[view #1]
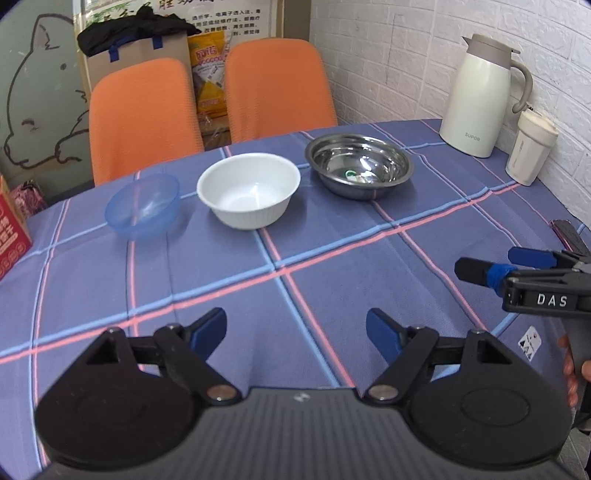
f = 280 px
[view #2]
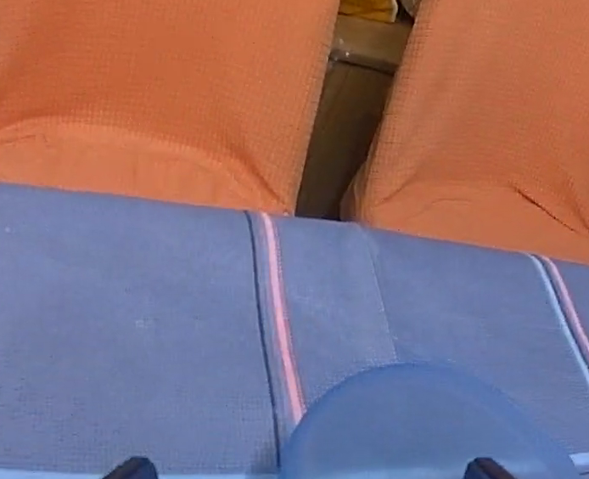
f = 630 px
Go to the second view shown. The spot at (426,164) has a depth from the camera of 0.740 m.
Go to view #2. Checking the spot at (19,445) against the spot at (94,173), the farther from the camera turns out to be the spot at (94,173).
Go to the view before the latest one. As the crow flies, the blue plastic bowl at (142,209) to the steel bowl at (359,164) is 0.303 m.
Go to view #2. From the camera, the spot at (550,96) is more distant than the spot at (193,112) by 0.105 m.
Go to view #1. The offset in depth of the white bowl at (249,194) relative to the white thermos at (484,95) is -0.050 m.
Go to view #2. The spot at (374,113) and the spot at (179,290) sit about 0.798 m from each other.
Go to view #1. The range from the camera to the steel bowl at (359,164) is 0.369 m.
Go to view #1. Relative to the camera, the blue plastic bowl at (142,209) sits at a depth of 0.315 m.
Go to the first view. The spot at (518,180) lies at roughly 0.411 m from the camera.
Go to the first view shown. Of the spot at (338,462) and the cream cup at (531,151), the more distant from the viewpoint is the cream cup at (531,151).
